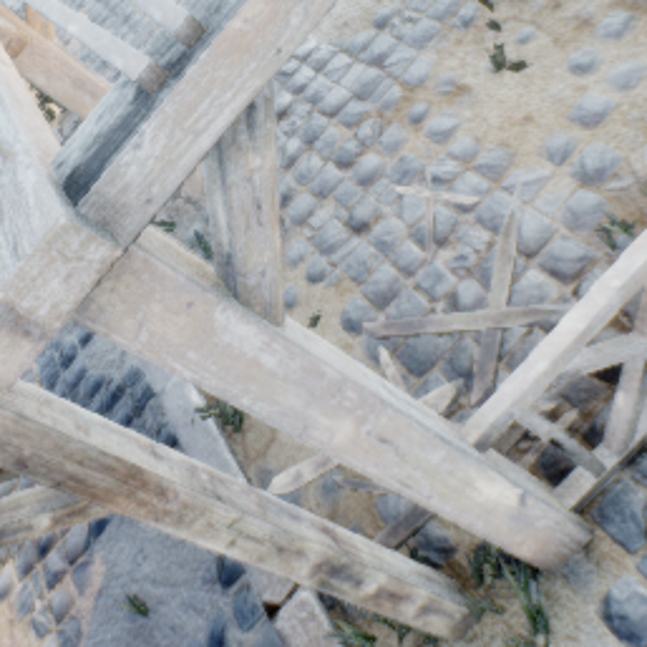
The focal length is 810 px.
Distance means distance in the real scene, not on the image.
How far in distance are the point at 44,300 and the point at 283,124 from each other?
185 inches

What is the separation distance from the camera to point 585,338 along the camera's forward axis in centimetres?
337

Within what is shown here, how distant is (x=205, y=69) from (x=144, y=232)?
0.55 meters

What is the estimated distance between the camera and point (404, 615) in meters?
3.85

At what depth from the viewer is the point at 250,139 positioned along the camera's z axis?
203cm

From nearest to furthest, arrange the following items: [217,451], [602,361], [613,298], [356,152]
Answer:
[613,298], [602,361], [217,451], [356,152]

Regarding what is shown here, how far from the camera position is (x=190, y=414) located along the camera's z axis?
18.3ft

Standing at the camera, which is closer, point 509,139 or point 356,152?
point 509,139

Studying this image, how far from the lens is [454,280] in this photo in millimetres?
4862

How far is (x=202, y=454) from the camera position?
539 cm

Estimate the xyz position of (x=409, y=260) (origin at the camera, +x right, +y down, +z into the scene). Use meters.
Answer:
(0.48, -0.41, 5.09)

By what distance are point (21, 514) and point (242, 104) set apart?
147 centimetres

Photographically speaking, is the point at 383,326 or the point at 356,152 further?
the point at 356,152

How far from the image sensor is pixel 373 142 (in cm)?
562

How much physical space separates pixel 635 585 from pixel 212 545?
1843mm

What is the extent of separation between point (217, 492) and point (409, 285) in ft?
7.96

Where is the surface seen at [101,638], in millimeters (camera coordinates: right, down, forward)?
(-1423, 1910, 5388)

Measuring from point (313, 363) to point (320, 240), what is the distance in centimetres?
309

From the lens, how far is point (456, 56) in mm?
5470

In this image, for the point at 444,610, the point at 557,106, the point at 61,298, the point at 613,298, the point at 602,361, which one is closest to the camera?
the point at 61,298

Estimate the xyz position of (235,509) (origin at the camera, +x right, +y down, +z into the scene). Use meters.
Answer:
(-0.32, 0.60, 2.92)

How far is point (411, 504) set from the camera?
4.51 metres

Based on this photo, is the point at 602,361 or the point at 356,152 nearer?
the point at 602,361
